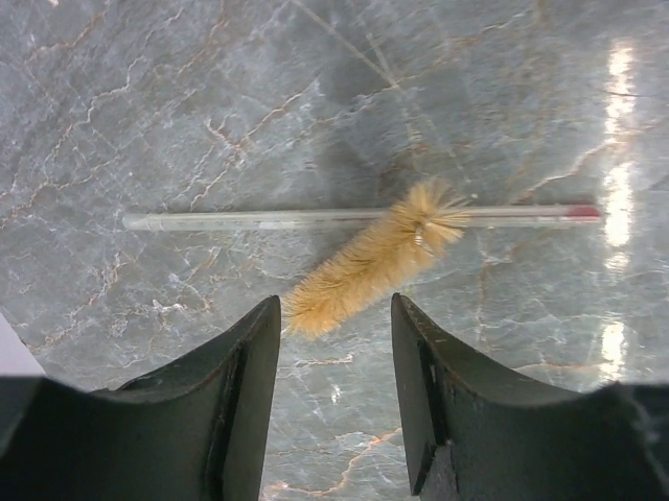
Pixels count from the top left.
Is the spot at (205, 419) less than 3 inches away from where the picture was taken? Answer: yes
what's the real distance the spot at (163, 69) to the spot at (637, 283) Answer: About 8.0 inches apart.
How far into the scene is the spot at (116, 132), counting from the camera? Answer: It's roughly 7.0 inches from the lens.
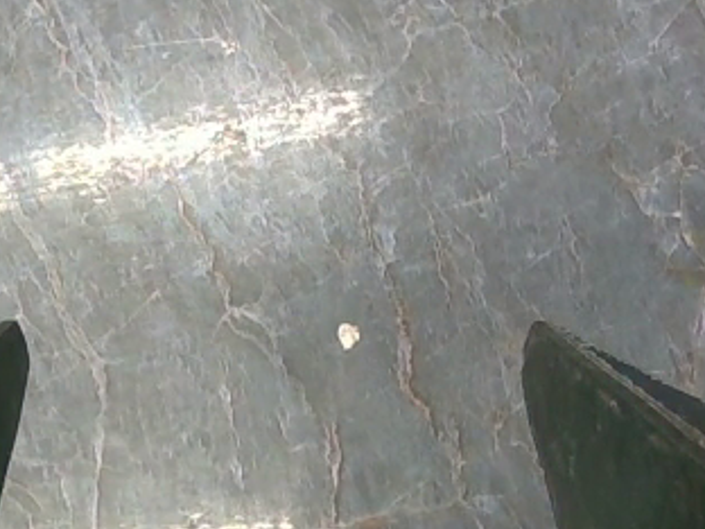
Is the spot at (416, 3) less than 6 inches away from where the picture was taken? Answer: no
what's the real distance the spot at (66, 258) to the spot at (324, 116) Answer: About 3.6 inches apart.
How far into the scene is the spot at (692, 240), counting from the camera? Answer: It's roughly 10.3 inches from the lens.
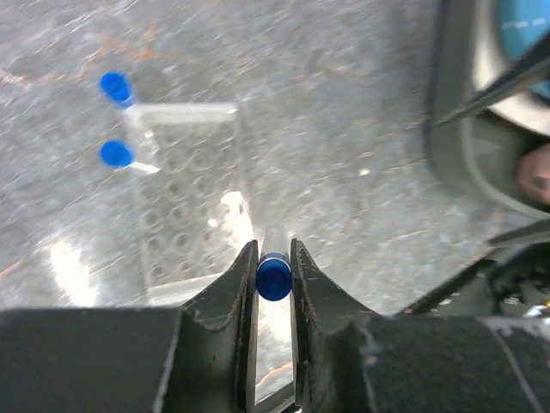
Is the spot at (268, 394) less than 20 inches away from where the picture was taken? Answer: yes
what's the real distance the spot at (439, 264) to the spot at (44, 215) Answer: About 14.6 inches apart.
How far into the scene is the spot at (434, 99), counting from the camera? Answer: It's roughly 13.7 inches from the lens.
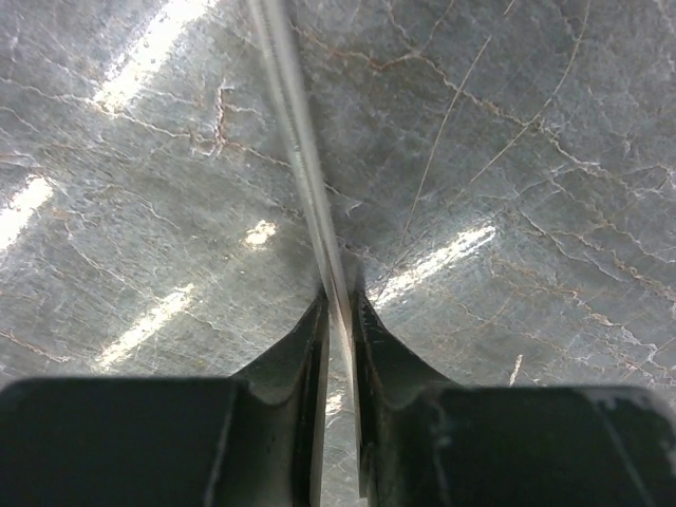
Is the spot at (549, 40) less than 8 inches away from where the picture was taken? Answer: yes
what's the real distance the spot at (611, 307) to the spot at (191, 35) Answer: About 6.6 inches apart.
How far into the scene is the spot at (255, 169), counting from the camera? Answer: It's roughly 4.7 inches from the lens.
